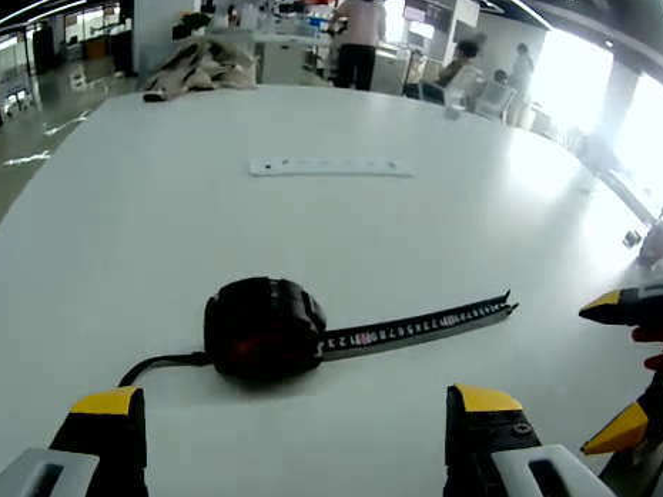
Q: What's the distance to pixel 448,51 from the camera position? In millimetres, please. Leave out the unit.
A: 3020
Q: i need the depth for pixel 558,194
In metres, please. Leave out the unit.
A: 0.698
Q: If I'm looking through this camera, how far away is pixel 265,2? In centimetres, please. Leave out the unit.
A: 438.3
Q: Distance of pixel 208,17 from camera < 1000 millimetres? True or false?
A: False
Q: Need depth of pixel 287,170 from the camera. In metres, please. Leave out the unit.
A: 0.471
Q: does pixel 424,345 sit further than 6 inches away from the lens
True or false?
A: True
